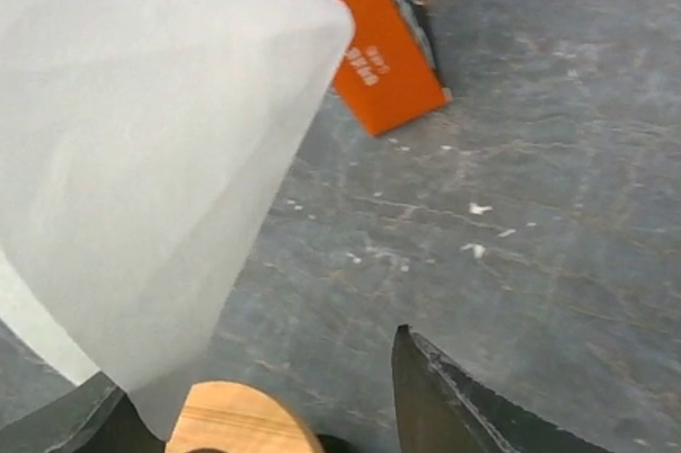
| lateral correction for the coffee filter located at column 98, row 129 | left: 0.027 meters |
